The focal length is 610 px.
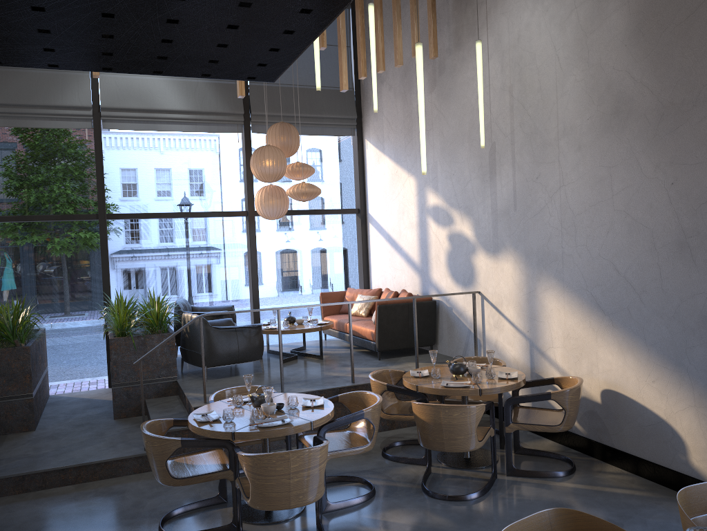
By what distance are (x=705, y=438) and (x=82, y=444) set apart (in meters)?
5.40

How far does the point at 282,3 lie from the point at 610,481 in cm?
503

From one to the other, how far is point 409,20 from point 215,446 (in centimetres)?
622

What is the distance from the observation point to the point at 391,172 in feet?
29.3

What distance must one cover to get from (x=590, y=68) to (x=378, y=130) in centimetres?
438

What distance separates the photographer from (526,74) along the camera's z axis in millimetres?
6024

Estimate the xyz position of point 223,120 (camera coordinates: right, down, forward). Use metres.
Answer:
(-1.91, -2.12, 8.99)

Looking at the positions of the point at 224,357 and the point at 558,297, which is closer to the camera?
the point at 558,297

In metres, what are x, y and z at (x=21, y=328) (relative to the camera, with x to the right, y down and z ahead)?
(-3.54, 0.67, 6.53)

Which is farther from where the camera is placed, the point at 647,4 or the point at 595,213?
the point at 595,213

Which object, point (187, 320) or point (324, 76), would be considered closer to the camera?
point (187, 320)

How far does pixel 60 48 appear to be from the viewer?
988 millimetres

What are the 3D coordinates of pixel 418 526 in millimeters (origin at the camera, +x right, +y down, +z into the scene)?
(450, 1815, 4264)

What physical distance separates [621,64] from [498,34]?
1787 millimetres

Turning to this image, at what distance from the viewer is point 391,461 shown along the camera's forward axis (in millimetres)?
5571

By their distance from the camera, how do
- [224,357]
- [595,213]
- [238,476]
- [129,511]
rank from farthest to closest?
1. [224,357]
2. [595,213]
3. [129,511]
4. [238,476]

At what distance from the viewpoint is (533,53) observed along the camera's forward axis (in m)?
5.92

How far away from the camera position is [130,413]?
682cm

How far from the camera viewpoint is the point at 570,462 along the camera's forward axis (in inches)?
208

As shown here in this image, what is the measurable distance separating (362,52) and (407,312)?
313 cm

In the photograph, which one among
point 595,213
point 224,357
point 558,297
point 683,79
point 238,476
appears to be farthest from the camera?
point 224,357

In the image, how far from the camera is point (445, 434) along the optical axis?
460cm

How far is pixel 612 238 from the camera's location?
5.12 m
